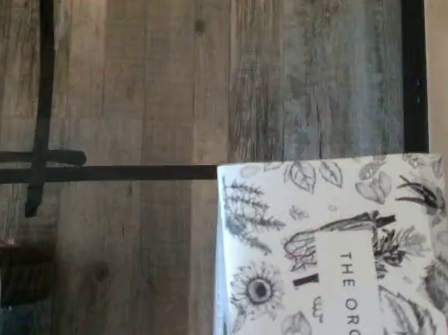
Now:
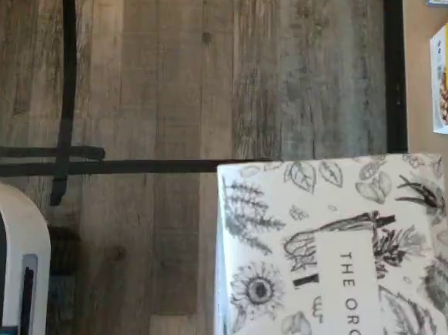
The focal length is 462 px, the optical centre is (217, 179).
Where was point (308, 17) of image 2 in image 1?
[315, 2]
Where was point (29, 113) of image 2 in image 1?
[2, 112]
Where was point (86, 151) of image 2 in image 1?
[64, 156]
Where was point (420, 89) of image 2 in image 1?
[444, 85]
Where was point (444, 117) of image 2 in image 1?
out of view
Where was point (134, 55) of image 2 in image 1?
[118, 47]
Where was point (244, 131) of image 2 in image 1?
[242, 132]
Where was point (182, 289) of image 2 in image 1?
[172, 311]
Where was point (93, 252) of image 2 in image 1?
[72, 269]
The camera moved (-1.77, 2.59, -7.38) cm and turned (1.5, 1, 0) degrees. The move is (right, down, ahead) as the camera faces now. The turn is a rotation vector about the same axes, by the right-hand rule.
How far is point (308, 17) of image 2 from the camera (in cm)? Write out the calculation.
In image 1: (315, 2)
Lens distortion: small
With the camera's turn undone = (315, 2) rotated by (-1.5, -1, 0) degrees = (306, 16)
Shift in x = 306 − 308 = -2 px, too small to triangulate
Depth ≈ 71.1 cm
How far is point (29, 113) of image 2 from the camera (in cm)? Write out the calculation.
In image 1: (2, 112)
Lens distortion: small
With the camera's turn undone = (2, 112) rotated by (-1.5, -1, 0) degrees = (-7, 124)
Shift in x = -7 − 29 = -36 px
Pixels from centre = -7 − 217 = -224 px
Depth = (focal length × move right − pixels from centre × move ahead) / shift = (462 × (-1.77) − (-224) × (-7.38)) / (-36) = (-817.74 − 1653.12) / (-36) = -2470.86 / (-36) = 68.6 cm
